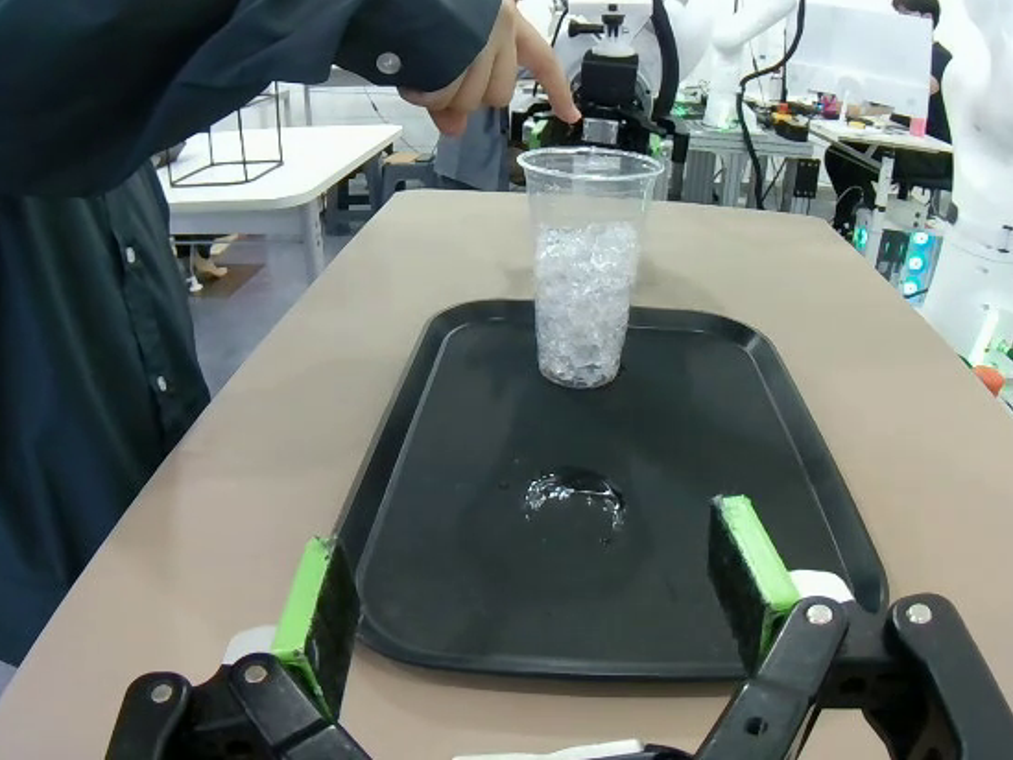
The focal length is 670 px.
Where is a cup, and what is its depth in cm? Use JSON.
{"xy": [591, 196], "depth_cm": 37.5}
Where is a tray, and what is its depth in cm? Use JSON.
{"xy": [524, 524], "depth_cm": 33.0}
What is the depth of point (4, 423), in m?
0.316
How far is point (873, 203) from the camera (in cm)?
245.3
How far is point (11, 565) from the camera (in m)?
0.324
